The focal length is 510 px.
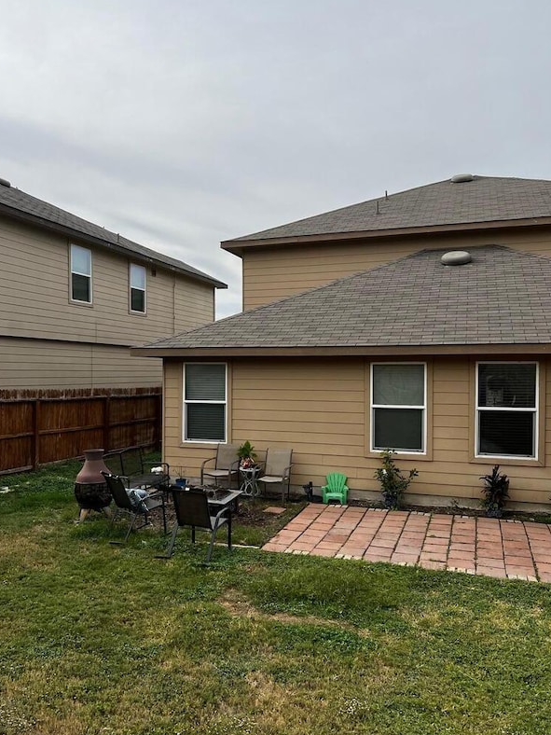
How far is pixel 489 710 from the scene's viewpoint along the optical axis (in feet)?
9.61

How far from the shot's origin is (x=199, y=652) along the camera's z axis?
360 cm

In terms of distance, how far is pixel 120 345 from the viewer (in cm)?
1498

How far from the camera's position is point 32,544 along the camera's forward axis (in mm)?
6038

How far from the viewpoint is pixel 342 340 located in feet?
26.5

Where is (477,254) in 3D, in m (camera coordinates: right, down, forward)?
(4.12, -2.31, 10.44)

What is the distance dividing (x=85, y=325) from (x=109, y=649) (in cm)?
1118

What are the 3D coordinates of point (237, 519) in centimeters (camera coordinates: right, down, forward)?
(-55, 217, 725)

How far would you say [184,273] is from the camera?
695 inches

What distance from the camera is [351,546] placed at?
6.04 meters

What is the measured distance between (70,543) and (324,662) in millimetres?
3864

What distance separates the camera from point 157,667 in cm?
339

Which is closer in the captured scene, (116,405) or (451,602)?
(451,602)

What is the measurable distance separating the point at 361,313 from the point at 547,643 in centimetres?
603

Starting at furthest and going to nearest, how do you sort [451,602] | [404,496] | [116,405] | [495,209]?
[116,405] → [495,209] → [404,496] → [451,602]

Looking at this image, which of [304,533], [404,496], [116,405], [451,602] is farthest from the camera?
[116,405]

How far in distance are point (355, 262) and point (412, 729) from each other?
9590mm

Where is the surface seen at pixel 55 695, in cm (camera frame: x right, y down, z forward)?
(-135, 201, 307)

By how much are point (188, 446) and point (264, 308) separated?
311 cm

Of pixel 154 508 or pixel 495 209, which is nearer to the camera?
pixel 154 508

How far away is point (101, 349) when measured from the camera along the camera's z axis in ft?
47.0

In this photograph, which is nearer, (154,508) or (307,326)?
(154,508)

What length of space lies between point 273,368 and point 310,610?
4.86m
